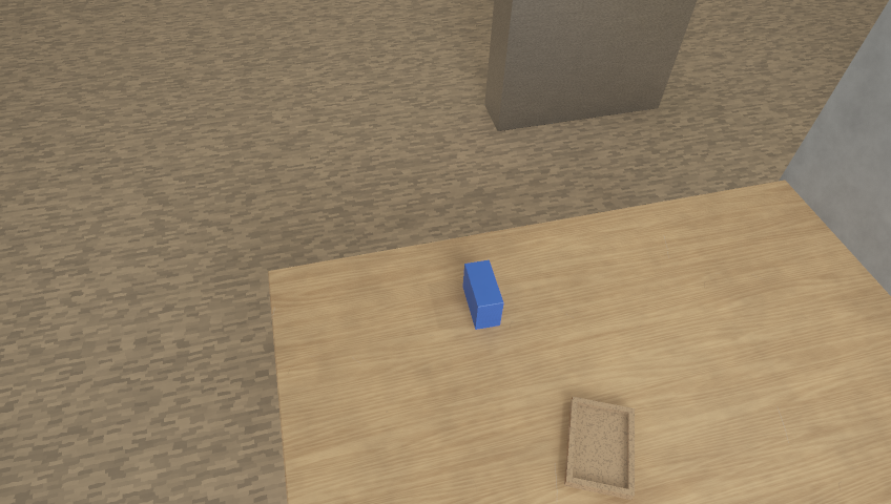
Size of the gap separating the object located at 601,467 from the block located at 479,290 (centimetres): 15.7 cm
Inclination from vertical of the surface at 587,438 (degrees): 90°
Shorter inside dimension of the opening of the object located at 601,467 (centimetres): 7.1 cm
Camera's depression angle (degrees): 50°
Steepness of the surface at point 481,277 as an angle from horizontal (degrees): 0°
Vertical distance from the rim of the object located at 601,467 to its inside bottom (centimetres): 0.8 cm
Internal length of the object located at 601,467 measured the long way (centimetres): 10.7 cm
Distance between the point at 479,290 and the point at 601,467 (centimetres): 29.6 cm
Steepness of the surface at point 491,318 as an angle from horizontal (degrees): 90°
